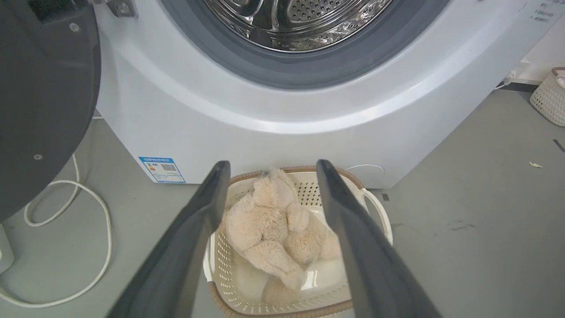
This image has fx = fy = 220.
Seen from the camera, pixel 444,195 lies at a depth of 59.8 centimeters.
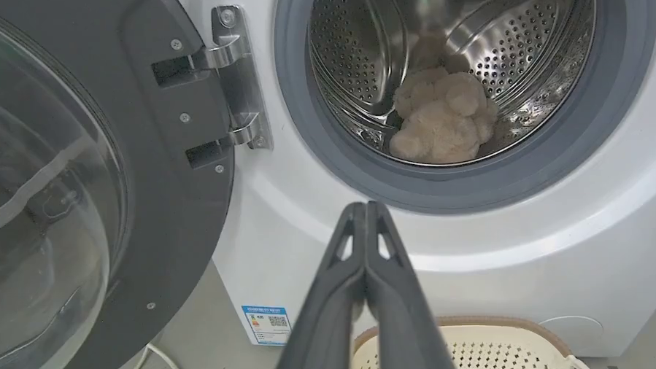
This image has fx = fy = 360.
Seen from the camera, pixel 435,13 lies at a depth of 63.6 centimeters.
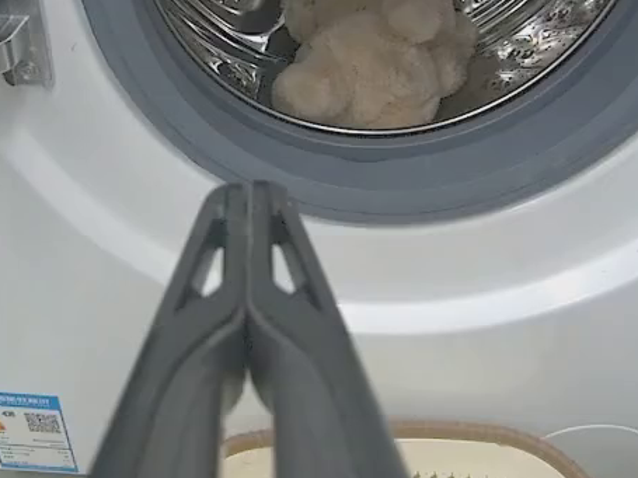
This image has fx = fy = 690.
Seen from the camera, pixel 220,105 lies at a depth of 42.9 centimeters.
